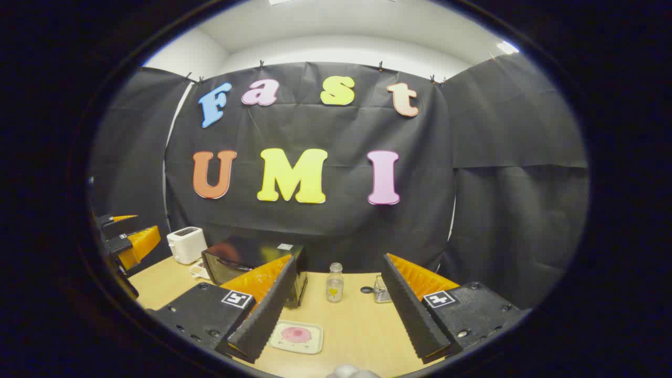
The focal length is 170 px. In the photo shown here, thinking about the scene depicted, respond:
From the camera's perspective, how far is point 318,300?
19.01 inches

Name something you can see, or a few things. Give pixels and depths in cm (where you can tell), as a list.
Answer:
- oven (246,262): 41.6 cm
- small pale tray (296,336)
- small clear bottle (334,282)

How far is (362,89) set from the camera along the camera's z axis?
826 mm

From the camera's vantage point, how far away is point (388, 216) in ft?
2.577

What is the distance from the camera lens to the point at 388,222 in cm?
78.4

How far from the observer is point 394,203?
78.7 centimetres

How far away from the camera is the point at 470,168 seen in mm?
646

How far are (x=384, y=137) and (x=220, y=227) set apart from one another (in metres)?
0.977

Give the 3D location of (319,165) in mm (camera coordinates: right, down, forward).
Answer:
(-82, -152, 805)

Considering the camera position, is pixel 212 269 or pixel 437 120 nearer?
pixel 212 269

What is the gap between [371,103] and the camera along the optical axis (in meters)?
0.824

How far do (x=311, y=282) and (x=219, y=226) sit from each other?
524 millimetres

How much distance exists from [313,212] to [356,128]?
0.536m

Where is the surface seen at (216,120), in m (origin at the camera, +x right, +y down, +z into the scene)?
(-0.708, -0.483, 0.696)

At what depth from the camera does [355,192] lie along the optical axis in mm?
793

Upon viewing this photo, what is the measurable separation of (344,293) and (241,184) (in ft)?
2.375

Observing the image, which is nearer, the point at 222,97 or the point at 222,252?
the point at 222,252

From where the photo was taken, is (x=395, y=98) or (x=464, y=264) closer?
(x=464, y=264)
